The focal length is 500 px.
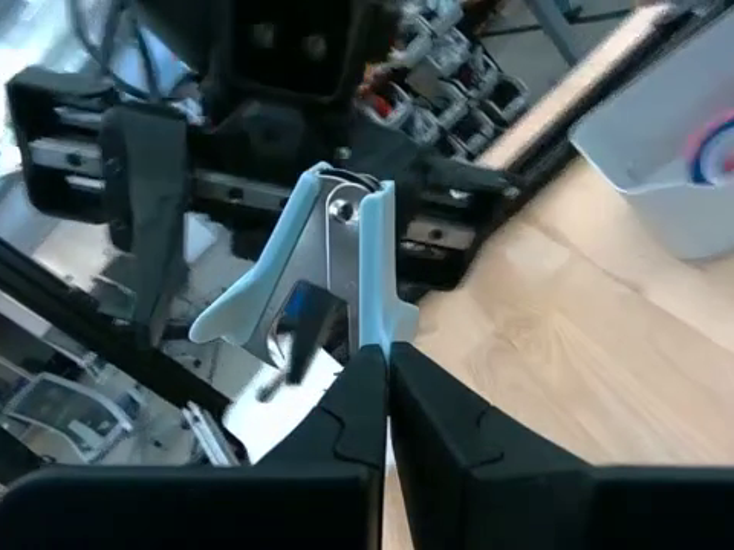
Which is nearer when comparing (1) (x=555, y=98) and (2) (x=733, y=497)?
(2) (x=733, y=497)

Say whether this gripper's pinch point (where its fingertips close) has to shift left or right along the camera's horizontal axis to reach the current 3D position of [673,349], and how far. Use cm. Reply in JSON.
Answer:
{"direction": "right", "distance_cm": 19.2}

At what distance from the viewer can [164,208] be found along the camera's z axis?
0.15 metres

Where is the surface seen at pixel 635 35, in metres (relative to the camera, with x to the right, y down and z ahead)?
(0.322, -0.288, 0.615)

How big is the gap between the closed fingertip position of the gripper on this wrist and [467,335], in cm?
38.9

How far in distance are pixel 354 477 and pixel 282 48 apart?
16.9 cm

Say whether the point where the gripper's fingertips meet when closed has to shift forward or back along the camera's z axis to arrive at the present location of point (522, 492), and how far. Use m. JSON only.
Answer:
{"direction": "back", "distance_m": 0.063}

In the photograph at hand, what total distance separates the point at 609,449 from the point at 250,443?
351 millimetres

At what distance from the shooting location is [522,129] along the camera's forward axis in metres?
0.68

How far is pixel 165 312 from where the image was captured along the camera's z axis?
0.14 meters

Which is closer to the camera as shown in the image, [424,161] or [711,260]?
[424,161]

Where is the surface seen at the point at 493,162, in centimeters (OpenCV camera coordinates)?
(16.6, -14.9, 66.9)

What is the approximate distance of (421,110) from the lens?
6.968 ft

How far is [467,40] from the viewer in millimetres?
2003

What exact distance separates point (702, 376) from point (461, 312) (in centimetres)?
23.7

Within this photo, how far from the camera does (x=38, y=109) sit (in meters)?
0.17

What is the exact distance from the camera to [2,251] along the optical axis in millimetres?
484

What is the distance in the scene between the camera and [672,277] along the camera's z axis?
365 mm

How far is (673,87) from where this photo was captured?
15.85 inches

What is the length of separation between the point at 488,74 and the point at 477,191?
2.10 meters

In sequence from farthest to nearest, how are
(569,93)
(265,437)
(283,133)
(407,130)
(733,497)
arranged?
1. (407,130)
2. (569,93)
3. (265,437)
4. (283,133)
5. (733,497)

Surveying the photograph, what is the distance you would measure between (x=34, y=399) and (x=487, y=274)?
335.3 centimetres

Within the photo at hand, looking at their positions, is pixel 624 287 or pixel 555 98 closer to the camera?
pixel 624 287

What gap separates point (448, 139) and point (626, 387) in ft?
6.45

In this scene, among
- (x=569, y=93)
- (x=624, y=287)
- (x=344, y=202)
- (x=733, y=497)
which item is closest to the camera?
(x=733, y=497)

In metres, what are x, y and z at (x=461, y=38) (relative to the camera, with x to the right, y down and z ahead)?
(0.370, -0.938, 1.992)

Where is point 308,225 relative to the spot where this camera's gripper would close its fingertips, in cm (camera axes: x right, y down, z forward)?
(-1.7, -3.0, 0.2)
